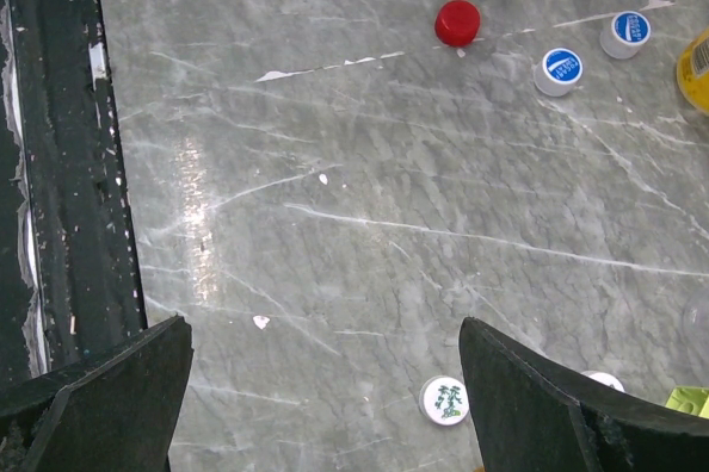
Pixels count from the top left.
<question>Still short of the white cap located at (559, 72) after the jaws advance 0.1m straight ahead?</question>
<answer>yes</answer>
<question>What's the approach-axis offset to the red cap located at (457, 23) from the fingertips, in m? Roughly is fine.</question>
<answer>0.27m</answer>
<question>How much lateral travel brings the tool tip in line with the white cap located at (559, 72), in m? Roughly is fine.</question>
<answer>right 0.16m</answer>
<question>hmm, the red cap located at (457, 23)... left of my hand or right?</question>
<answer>right</answer>
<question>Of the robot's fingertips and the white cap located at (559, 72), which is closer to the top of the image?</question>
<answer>the white cap located at (559, 72)</answer>
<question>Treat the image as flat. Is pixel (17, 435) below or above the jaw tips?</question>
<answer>below</answer>
